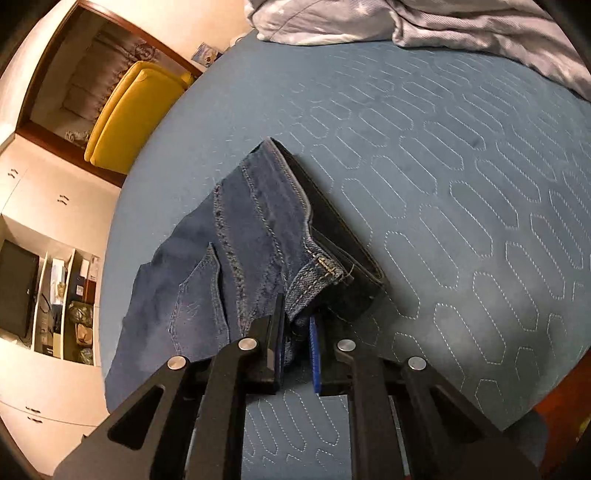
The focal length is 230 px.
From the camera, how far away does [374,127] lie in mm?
205

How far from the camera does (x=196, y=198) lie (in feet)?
1.20

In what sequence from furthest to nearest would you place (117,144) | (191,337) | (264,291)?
(117,144) → (191,337) → (264,291)

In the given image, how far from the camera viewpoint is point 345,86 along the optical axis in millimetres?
252

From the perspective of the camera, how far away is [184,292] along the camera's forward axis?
0.27 m

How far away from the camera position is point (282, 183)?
0.21m

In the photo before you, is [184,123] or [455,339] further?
[184,123]

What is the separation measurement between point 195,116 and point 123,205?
2.223ft

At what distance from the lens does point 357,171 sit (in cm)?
20.0

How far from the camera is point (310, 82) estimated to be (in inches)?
11.90

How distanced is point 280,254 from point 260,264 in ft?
0.07

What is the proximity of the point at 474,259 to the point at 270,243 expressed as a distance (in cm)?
16.7

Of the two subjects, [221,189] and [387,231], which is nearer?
[387,231]

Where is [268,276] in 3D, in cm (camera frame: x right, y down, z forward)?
(-2.5, 2.9, 19.3)

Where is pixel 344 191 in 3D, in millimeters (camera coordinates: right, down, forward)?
(42, -47, 201)

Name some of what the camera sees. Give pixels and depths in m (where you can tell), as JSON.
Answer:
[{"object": "yellow chair", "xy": [129, 114], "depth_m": 1.034}, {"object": "bed", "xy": [443, 184], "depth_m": 0.150}, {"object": "grey duvet", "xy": [406, 22]}, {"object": "jeans", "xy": [240, 240], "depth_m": 0.226}]

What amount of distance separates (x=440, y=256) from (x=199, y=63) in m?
2.17

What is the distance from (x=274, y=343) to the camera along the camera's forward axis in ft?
0.27
